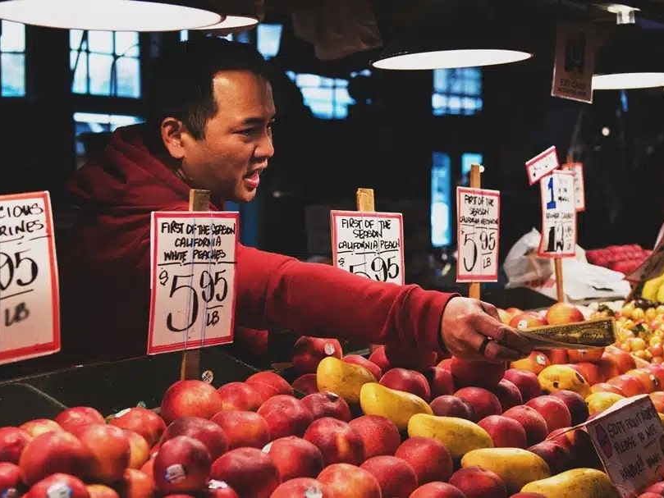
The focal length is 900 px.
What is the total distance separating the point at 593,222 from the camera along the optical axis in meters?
7.34

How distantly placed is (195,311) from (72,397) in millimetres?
399

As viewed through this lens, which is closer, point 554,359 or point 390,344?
point 390,344

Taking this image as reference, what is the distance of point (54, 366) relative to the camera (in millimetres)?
2848

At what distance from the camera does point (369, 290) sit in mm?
2363

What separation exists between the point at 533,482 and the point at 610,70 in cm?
217

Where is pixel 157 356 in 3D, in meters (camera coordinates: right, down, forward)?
(-0.46, 0.28, 2.43)

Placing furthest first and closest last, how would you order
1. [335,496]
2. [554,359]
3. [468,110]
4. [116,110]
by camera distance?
[468,110] → [116,110] → [554,359] → [335,496]

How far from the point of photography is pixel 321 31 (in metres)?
3.77

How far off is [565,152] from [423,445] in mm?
7518

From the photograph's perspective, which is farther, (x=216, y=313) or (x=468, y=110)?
(x=468, y=110)

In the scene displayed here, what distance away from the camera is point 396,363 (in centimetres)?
257

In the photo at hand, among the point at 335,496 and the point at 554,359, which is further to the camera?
the point at 554,359

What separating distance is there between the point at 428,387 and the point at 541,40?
1434 millimetres

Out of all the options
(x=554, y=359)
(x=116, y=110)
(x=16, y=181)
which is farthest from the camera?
(x=116, y=110)

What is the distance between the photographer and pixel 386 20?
4707mm

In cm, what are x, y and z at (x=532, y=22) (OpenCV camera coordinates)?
(67, -76, 299)

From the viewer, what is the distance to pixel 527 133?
359 inches

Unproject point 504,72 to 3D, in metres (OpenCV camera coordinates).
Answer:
(1.72, -1.76, 8.93)

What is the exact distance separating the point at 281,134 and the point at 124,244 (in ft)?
14.4

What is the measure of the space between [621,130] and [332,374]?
21.7ft

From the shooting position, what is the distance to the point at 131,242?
258 cm

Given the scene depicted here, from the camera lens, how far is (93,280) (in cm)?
268
